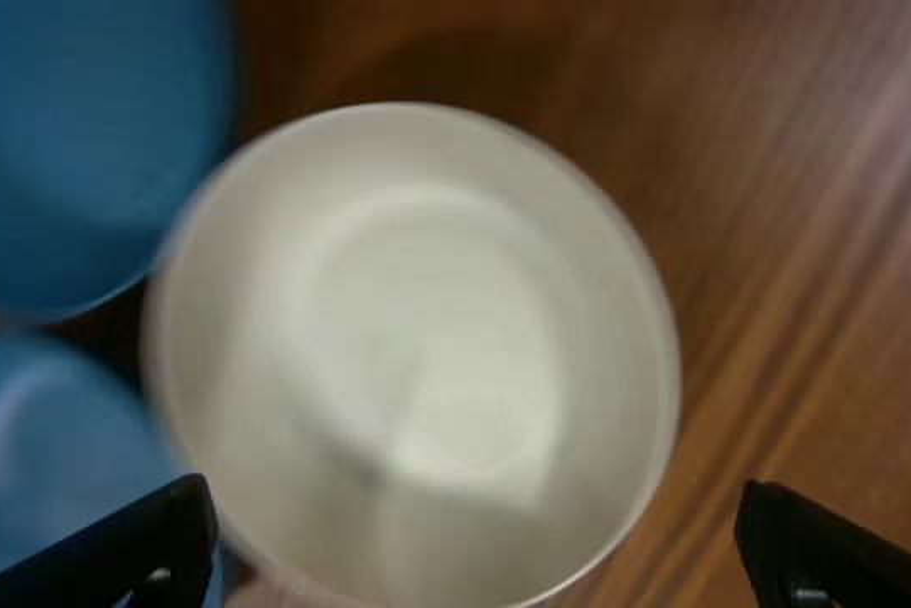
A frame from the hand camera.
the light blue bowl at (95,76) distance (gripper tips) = 0.277 meters
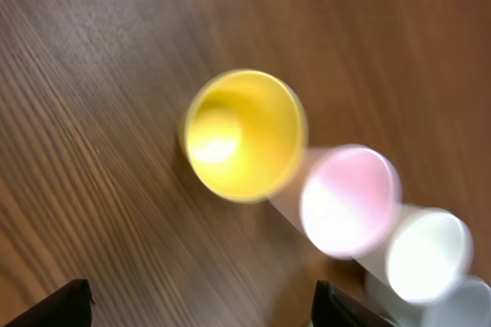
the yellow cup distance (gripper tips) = 0.199 meters
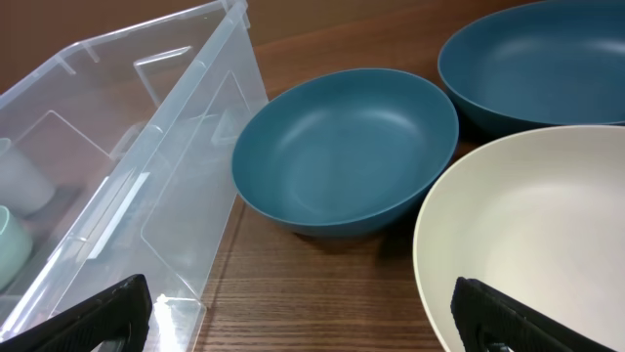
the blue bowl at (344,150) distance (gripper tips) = 0.250 meters
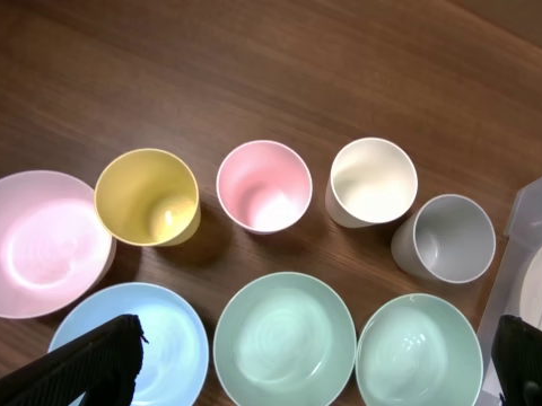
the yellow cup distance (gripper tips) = 0.294 meters
